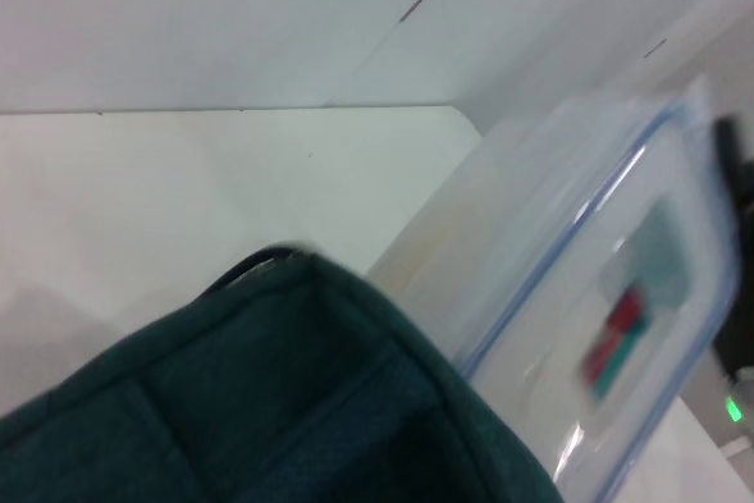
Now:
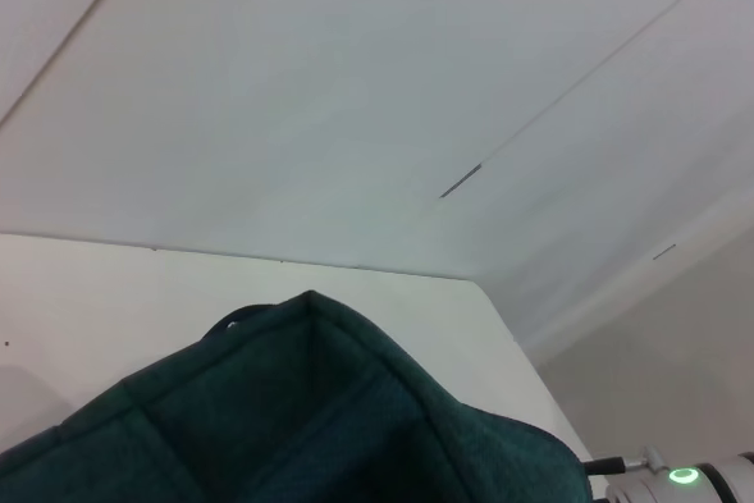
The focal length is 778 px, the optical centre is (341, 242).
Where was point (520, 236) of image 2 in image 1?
[495, 52]
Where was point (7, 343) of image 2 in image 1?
out of view
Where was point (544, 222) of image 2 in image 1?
[520, 34]
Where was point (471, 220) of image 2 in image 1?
[439, 43]
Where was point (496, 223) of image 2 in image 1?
[466, 42]
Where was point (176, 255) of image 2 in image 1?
[125, 118]
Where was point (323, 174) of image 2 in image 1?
[264, 14]
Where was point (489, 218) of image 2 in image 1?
[458, 38]
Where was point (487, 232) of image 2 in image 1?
[458, 53]
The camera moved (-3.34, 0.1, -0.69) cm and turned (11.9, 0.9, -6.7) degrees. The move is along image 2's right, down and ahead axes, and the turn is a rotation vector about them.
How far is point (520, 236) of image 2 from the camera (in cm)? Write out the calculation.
In image 1: (495, 52)
Lens distortion: small
With the camera's turn undone = (495, 52) rotated by (-11.9, -0.9, 6.7) degrees = (490, 235)
Parallax in x = 490 - 520 = -30 px
Pixels from centre = 490 - 341 = 149 px
Depth = (focal length · move right - pixels from centre · move ahead) / parallax = (778 · (-3.34) - 149 · (-0.69)) / (-30) = (-2598.52 - (-102.81)) / (-30) = -2495.71 / (-30) = 83.2 cm
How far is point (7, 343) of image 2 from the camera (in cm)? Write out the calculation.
In image 1: out of view, so can't triangulate
Depth ≈ 38.1 cm
